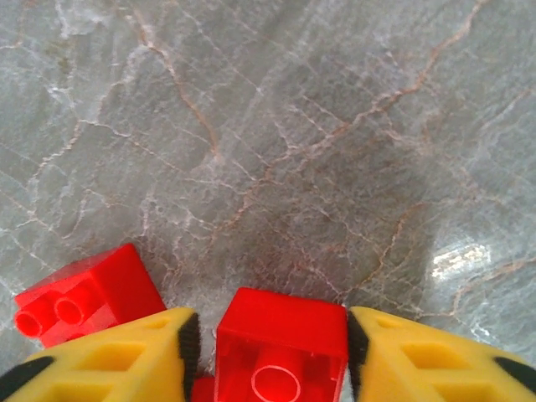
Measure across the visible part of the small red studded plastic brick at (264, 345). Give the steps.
Physical size ~ 3.2 cm
Opposite edges: (216, 345), (347, 345)
Apparent size = 347 - 216 = 131 px
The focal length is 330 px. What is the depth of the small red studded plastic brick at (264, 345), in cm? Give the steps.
Distance = focal length * physical size / apparent size = 330 * 3.2 / 131 = 8.1 cm
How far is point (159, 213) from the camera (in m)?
0.10
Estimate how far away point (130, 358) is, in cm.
7.1
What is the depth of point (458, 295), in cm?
9.0
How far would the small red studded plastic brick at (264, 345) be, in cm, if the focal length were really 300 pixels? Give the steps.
Distance = focal length * physical size / apparent size = 300 * 3.2 / 131 = 7.3 cm
